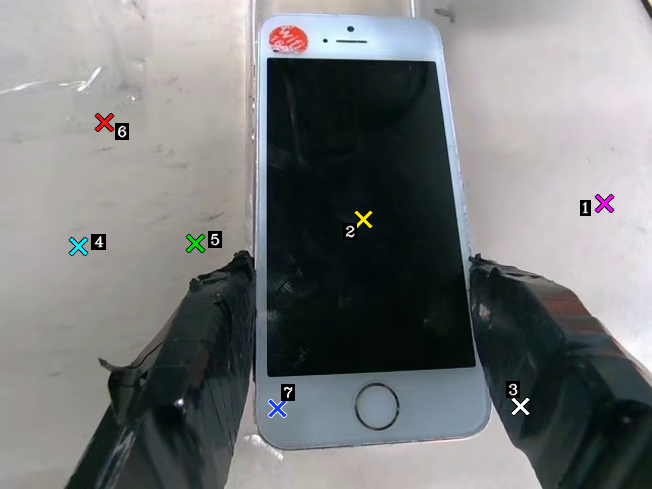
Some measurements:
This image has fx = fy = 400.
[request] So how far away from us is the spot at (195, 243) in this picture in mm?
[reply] 126 mm
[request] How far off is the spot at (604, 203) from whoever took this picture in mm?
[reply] 139 mm
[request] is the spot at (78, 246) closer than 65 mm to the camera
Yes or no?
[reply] no
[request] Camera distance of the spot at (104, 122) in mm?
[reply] 132 mm
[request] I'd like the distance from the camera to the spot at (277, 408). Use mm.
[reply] 90 mm
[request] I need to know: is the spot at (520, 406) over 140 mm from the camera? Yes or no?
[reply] no
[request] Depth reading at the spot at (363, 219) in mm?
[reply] 102 mm
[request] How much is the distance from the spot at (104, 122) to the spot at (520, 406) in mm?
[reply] 141 mm
